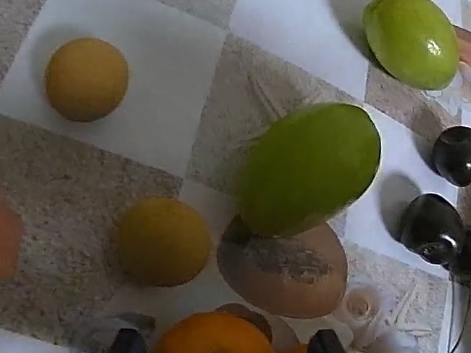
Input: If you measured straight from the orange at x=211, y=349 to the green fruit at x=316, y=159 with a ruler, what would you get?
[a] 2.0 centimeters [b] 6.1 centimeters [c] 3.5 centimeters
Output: b
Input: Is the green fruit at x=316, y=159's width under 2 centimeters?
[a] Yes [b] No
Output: b
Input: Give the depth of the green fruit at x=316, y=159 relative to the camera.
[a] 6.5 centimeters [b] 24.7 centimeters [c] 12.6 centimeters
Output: c
